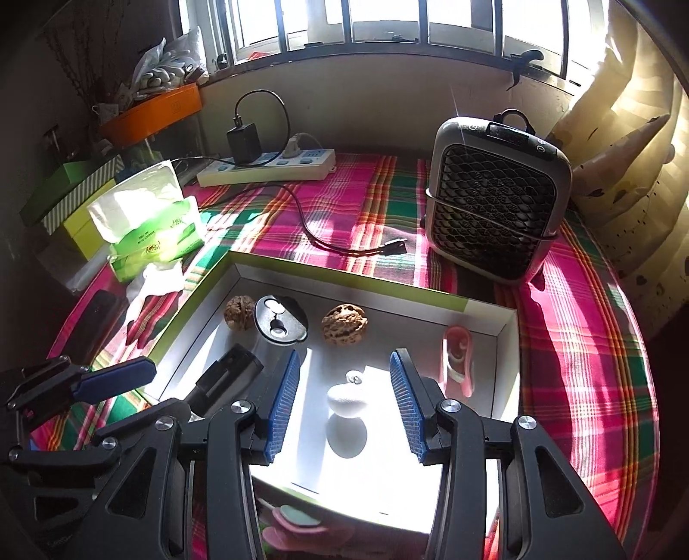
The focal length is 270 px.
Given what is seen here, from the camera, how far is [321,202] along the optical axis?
1.050 ft

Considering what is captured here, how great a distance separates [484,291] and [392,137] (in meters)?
0.379

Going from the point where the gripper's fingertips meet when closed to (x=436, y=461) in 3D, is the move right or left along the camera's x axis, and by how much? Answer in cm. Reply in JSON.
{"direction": "right", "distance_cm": 2.7}

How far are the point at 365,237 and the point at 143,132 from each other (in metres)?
0.513

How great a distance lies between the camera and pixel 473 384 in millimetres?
145

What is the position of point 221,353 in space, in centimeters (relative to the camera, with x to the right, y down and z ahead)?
(-9.6, 5.1, 19.0)

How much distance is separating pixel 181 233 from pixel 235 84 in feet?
1.393

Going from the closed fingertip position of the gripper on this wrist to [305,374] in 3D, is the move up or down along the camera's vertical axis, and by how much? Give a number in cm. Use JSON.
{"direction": "down", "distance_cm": 2.2}

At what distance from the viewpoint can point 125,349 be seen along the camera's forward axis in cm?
19.8

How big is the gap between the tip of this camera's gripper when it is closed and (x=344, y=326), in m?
0.044

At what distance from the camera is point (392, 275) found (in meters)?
0.231

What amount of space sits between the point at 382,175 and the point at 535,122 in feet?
1.085

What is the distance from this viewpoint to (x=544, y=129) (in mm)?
316

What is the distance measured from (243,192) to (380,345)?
321 millimetres

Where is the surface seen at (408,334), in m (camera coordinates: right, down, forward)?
(0.049, 0.034, 0.189)

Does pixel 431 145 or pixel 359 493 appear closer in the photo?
pixel 359 493

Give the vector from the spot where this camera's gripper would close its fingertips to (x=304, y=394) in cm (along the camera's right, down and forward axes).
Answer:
(-2.7, 3.4, 3.7)

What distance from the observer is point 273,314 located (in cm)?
18.8

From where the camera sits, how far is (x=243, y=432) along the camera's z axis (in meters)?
0.069

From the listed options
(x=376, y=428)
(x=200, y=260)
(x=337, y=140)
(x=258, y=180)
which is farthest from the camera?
(x=337, y=140)

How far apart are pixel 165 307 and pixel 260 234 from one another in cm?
13.5

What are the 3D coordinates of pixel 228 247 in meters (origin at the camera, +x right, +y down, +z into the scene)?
(-0.130, -0.048, 0.280)

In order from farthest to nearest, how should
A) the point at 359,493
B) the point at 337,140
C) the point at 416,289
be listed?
the point at 337,140 > the point at 416,289 > the point at 359,493

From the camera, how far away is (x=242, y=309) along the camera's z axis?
0.188 metres

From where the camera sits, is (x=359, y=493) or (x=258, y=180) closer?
(x=359, y=493)

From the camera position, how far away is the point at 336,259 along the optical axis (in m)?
0.250

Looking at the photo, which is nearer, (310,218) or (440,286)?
(440,286)
